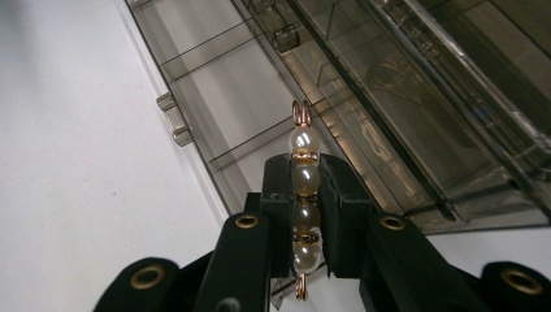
proximity winner the bead pin seen at (303, 195) vs the spot at pixel (92, 204): the bead pin seen at (303, 195)
the spot at pixel (356, 286) vs the spot at pixel (416, 102) farther: the spot at pixel (356, 286)
true distance the bead pin seen at (303, 195) to the spot at pixel (403, 95): 4.2 centimetres
depth to the spot at pixel (403, 95): 8.4 centimetres
depth order the spot at pixel (355, 189) vs the spot at pixel (135, 186) - farther: the spot at pixel (135, 186)
the spot at pixel (410, 170) camera depth: 9.9 centimetres
